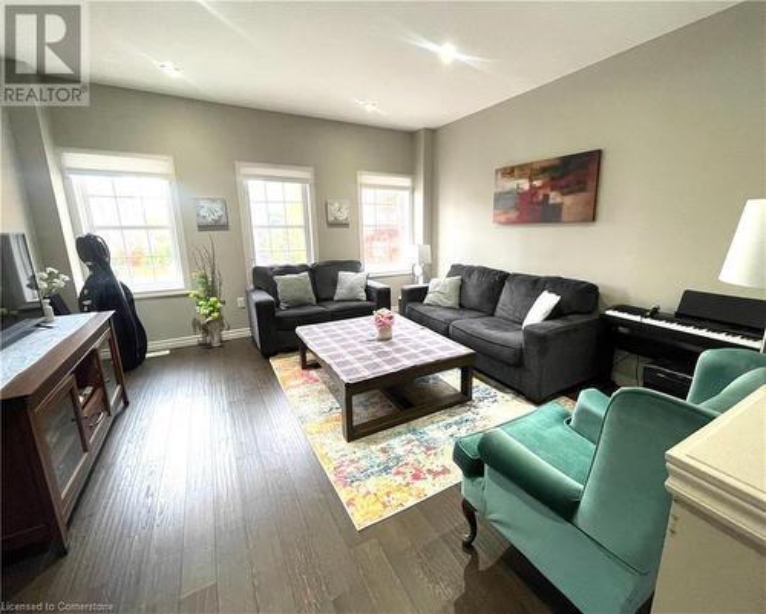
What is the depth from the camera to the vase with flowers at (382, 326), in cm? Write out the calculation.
Edge pixels: (383, 308), (383, 340)
Physical span across the view: about 26.7 cm
Span in the image = 340 - 308 = 32 px
Focal length: about 330 px
Distance from the camera = focal length * physical span / span in the image = 330 * 26.7 / 32 = 275.3 cm
